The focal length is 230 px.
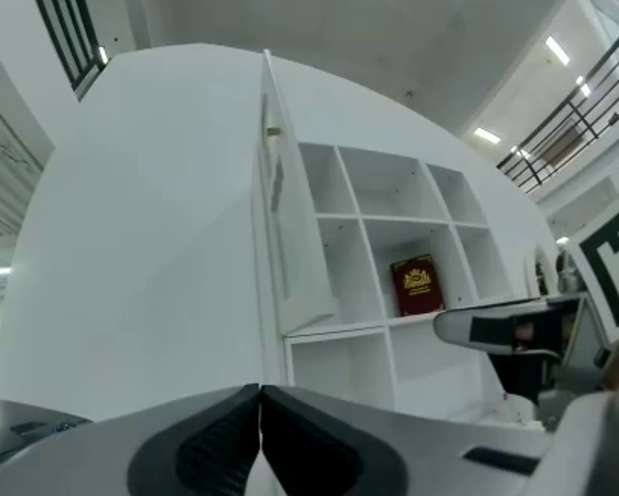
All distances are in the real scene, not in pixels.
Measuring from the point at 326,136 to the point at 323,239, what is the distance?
777 mm

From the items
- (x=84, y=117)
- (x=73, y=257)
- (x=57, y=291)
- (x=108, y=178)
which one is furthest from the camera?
(x=84, y=117)

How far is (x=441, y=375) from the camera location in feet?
2.820

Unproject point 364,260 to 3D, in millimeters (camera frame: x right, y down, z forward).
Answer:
(162, 37, 688)

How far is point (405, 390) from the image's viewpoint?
0.784 metres

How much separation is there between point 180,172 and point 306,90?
113.0cm

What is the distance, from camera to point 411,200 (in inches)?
40.86

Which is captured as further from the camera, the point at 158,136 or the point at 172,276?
the point at 158,136

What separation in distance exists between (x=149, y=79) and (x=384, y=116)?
5.617ft

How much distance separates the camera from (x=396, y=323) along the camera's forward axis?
613mm

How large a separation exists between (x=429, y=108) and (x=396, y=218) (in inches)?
213.57

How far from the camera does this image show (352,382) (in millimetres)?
727

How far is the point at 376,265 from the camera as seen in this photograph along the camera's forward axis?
3.153 ft

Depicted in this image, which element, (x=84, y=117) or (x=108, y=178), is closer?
(x=108, y=178)

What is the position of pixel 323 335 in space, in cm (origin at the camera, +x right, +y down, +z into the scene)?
(3.7, 20.8, 53.2)

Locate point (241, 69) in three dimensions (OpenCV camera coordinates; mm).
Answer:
(-451, -1378, 1483)

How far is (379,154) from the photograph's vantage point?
36.40 inches

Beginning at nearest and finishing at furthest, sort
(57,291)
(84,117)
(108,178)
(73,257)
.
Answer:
(57,291) < (73,257) < (108,178) < (84,117)

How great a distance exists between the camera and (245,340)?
70.0 centimetres

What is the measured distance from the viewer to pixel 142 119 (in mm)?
1015

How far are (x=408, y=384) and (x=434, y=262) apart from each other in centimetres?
48.6

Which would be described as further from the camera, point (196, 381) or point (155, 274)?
point (155, 274)

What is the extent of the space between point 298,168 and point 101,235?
88.4 centimetres
